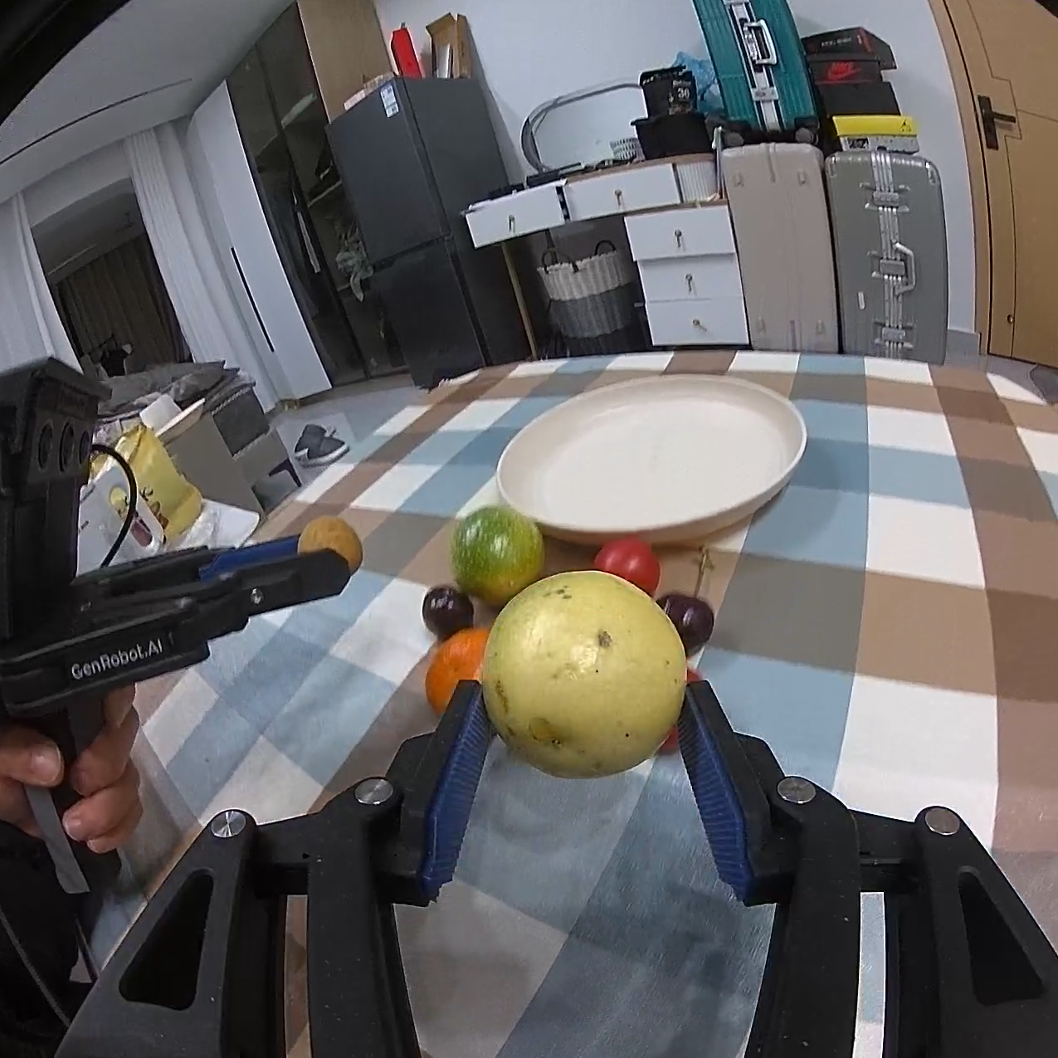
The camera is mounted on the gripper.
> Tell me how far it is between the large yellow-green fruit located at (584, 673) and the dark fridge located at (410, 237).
In the real scene, the large yellow-green fruit and the dark fridge are separated by 222.7 cm, point to point.
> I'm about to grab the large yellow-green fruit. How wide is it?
The large yellow-green fruit is approximately 4.3 cm in width.
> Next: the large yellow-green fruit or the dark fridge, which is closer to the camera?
Comparing the large yellow-green fruit with the dark fridge, the nearer to the camera is the large yellow-green fruit.
